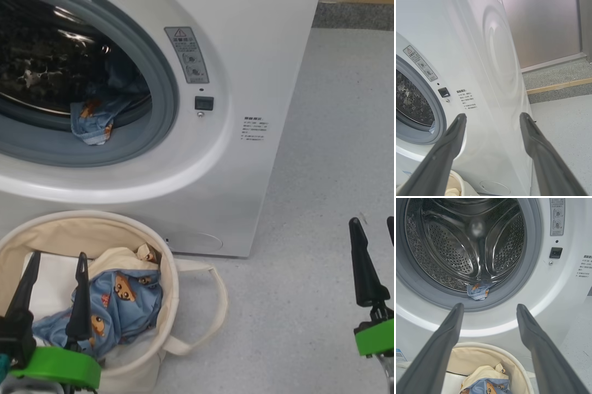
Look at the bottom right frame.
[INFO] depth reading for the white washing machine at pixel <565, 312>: 13.1 in
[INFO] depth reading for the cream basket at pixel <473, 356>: 16.1 in
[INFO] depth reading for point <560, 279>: 11.5 in
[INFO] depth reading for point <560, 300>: 12.3 in
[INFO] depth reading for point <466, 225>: 21.9 in
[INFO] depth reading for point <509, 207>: 19.6 in
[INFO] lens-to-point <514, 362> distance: 14.0 in
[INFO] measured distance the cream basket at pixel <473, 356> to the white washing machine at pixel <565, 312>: 11.4 in
